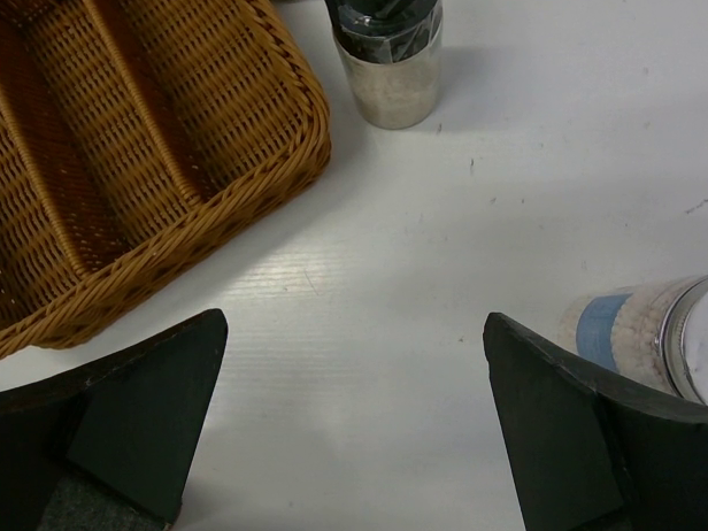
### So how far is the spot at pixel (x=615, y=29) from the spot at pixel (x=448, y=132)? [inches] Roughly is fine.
About 5 in, straight-line.

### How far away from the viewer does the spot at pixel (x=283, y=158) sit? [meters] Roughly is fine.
Approximately 0.28 m.

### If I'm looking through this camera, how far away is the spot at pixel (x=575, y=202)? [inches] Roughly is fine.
Looks like 12 in.

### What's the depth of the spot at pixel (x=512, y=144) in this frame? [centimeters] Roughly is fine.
I'd say 31 cm.

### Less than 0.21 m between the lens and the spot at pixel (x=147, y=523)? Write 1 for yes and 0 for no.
1

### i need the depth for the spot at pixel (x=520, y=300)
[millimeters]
301 mm from the camera.

